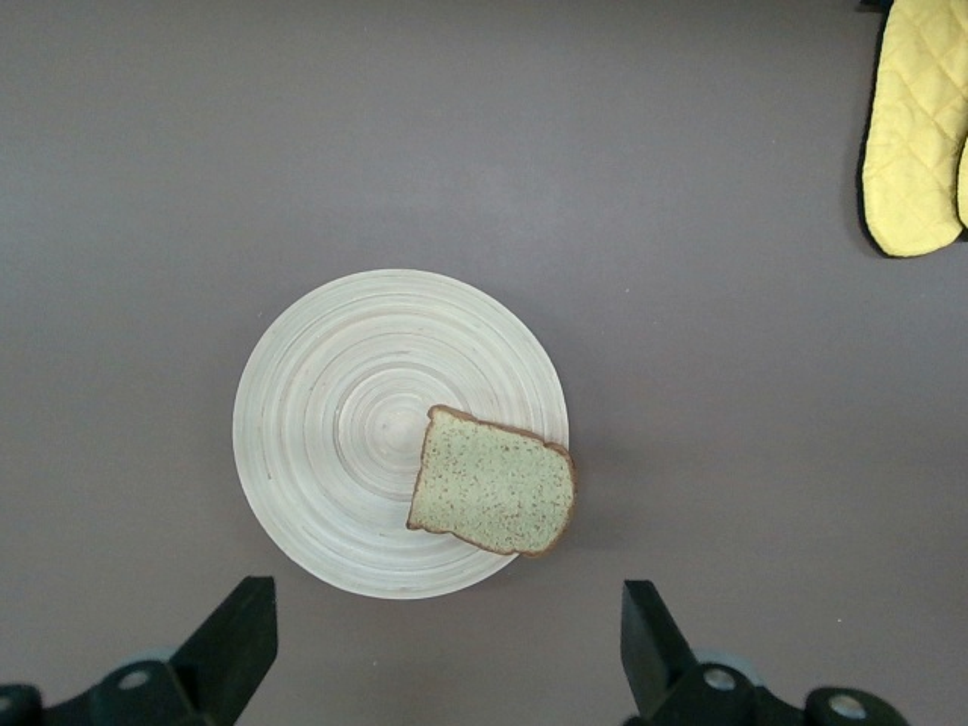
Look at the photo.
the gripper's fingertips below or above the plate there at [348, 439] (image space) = below
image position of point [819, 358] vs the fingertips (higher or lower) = higher
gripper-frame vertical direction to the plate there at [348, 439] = down
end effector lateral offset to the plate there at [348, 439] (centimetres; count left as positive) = +12.2
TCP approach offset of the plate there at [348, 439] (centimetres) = 38.4
